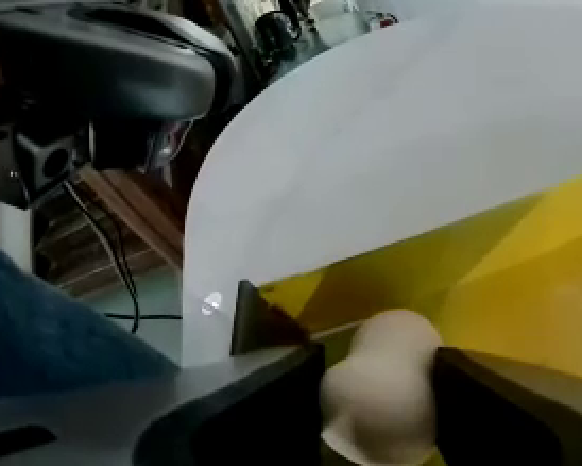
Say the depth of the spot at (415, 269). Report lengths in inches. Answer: 4.8in, roughly.
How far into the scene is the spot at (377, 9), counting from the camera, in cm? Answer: The camera is 206.0cm from the spot at (377, 9).
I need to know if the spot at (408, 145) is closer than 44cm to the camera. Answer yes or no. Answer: yes
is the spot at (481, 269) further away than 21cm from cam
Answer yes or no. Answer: no
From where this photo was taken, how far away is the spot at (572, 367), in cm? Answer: Approximately 8.9cm.
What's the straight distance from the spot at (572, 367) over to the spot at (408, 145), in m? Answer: About 0.181m, straight-line.
